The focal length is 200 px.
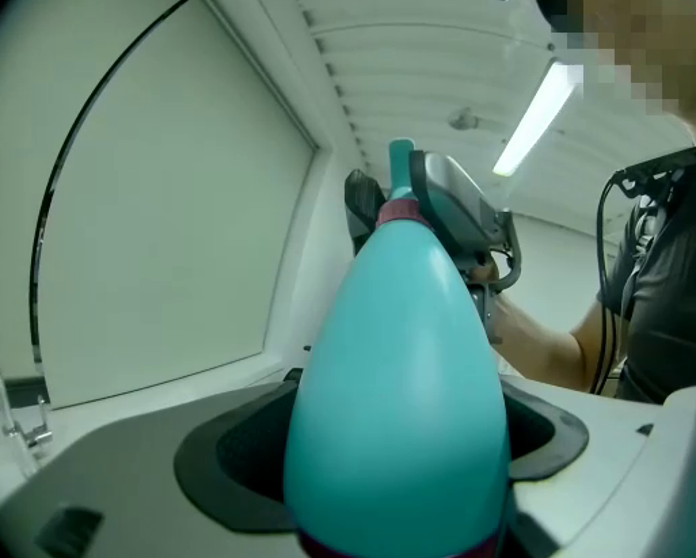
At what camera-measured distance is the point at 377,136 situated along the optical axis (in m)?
2.061

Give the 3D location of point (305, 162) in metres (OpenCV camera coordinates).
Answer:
(-0.473, -1.220, 2.008)

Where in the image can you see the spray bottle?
(400,378)

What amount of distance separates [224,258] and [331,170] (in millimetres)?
1417

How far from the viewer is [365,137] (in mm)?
2147

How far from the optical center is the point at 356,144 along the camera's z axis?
2.301m

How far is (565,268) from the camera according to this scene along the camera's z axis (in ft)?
6.022

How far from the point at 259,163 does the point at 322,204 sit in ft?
2.595

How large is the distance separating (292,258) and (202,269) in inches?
35.53

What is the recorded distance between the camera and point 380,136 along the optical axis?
2048 mm

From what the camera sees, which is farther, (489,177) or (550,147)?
(489,177)

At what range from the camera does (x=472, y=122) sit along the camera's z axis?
1.116 metres

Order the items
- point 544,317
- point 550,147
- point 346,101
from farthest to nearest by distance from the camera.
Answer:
point 544,317
point 346,101
point 550,147

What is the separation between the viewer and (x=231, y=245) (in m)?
1.512

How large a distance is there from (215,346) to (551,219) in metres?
3.935

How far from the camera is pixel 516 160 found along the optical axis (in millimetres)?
1198

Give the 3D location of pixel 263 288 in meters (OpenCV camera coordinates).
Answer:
(-0.817, 0.091, 1.971)

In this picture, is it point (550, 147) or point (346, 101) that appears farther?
point (346, 101)
